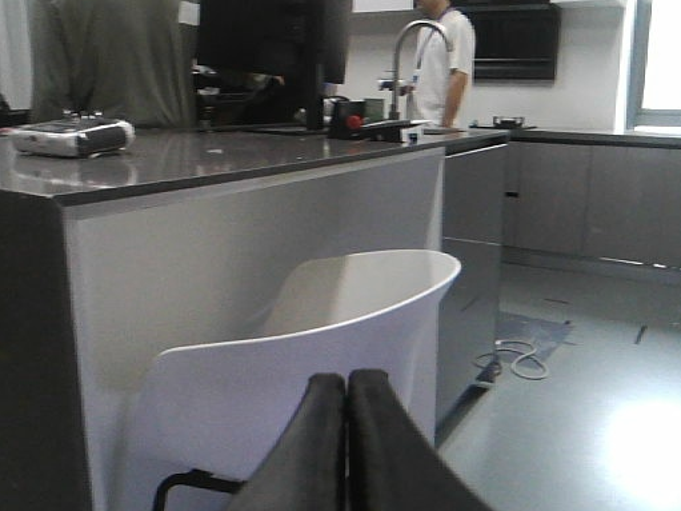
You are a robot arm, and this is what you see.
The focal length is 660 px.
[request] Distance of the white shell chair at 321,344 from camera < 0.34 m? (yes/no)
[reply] no
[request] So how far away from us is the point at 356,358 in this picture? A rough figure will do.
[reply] It's roughly 0.89 m from the lens.
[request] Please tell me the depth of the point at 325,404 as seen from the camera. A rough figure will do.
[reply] Close to 0.10 m.
